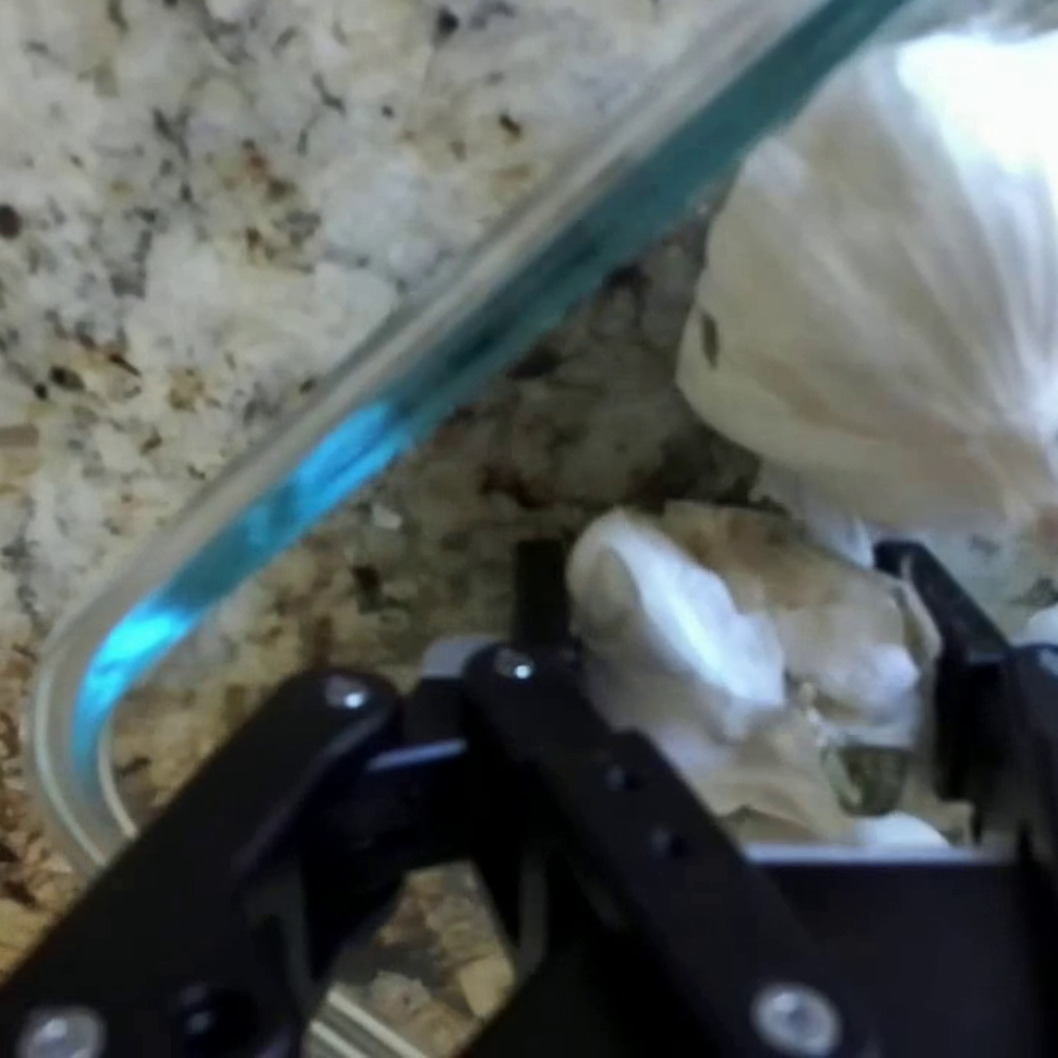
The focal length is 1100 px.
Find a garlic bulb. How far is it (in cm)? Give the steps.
Position in the image: (959, 326)
Edges: (906, 533), (1028, 39)
Apparent span = √((1028 - 906)² + (533 - 39)²) = 509 px
Actual span ≈ 5.5 cm
Depth = focal length · actual span / apparent span = 1100 · 5.5 / 509 = 11.9 cm
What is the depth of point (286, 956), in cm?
9.5
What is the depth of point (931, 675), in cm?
14.3
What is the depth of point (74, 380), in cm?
16.4
